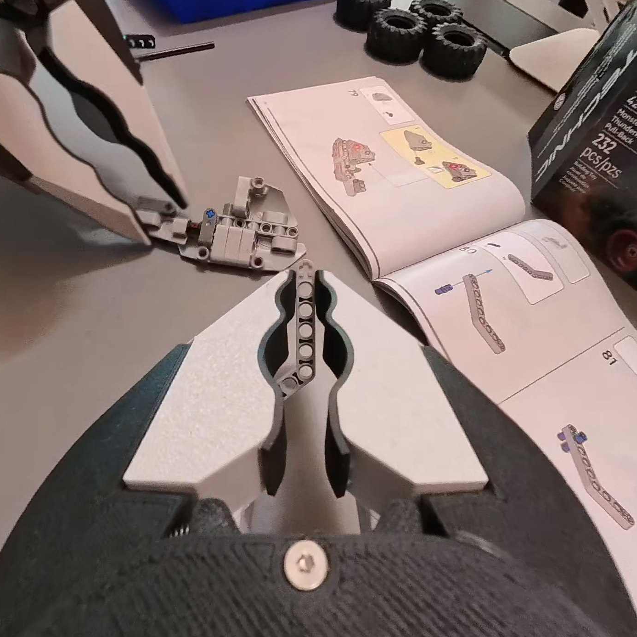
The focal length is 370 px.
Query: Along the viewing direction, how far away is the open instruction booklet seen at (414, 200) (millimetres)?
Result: Estimated at 245 mm.
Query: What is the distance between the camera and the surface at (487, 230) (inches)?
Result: The surface at (487, 230) sits about 9.8 in away.
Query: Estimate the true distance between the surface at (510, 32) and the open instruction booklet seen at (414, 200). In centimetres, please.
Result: It's about 33.6 cm.
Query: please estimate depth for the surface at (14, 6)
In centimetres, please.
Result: Somewhere near 14.2 cm.
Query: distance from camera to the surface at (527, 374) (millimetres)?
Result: Somewhere near 202 mm.
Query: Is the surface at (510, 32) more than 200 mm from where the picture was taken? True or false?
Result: True
